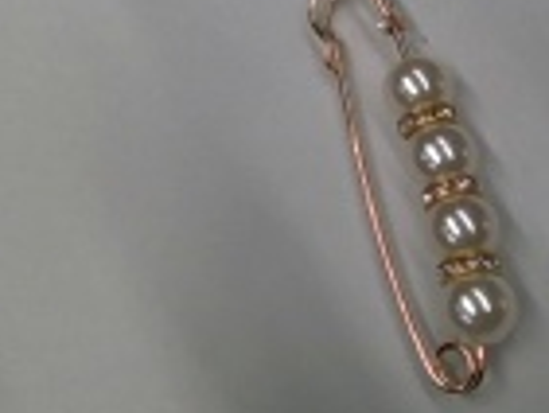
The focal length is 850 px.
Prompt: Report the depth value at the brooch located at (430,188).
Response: 13.9 cm

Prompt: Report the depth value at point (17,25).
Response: 17.2 cm

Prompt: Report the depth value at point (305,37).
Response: 15.7 cm

